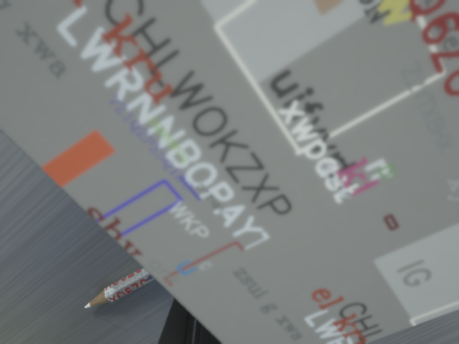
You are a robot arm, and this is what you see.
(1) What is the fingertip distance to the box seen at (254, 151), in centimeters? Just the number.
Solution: 9.1
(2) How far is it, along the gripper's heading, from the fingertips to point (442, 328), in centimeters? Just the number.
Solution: 2.8
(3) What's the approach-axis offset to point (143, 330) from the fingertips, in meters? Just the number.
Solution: 0.028
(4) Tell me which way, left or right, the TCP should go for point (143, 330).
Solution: left
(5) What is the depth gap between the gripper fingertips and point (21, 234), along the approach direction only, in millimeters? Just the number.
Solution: 29
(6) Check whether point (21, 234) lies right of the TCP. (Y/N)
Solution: N
